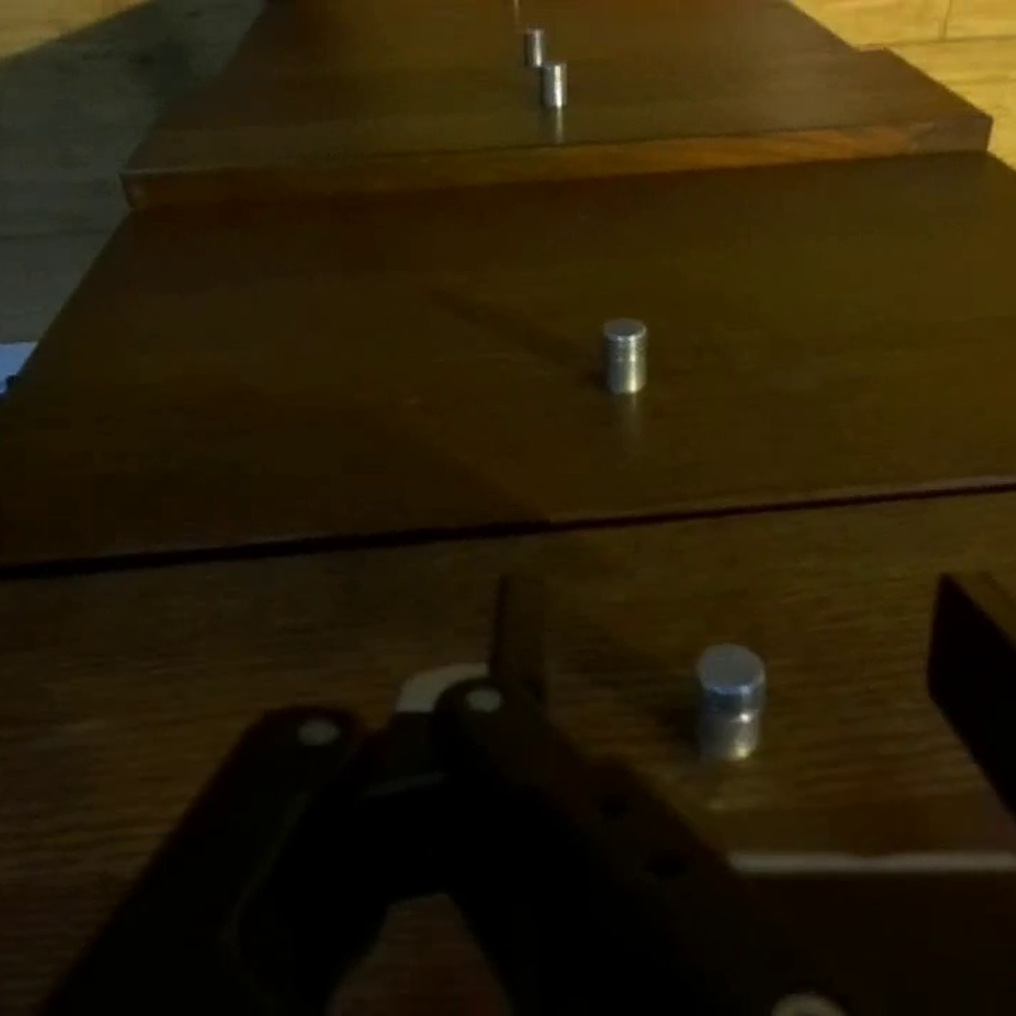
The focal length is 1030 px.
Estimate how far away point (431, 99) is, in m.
0.487
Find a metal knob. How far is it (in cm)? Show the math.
Position in the image: (730, 668)
Edges: (731, 645), (731, 759)
Apparent size = 759 - 645 = 114 px
Actual size ~ 1.9 cm
Depth = focal length * actual size / apparent size = 1030 * 1.9 / 114 = 17.2 cm
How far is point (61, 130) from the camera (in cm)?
109.7
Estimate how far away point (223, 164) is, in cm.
41.6
